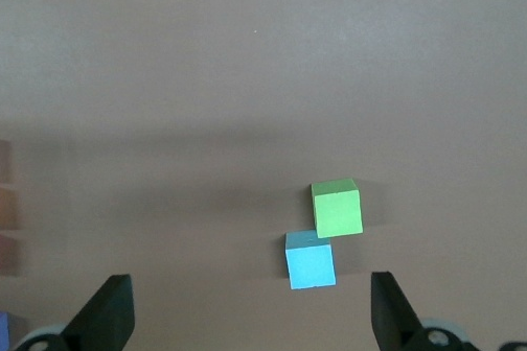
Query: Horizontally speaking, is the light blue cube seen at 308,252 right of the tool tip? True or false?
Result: True
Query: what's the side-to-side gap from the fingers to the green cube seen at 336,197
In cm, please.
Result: Right by 8.8 cm
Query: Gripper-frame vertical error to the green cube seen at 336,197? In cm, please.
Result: Down by 6.9 cm
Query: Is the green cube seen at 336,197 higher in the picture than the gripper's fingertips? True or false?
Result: True
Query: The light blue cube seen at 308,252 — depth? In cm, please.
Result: Approximately 54.2 cm
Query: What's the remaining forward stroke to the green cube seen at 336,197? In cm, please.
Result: Approximately 35.8 cm
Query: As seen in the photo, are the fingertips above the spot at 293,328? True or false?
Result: True
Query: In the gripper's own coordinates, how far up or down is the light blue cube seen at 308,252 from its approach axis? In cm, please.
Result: Down by 14.6 cm
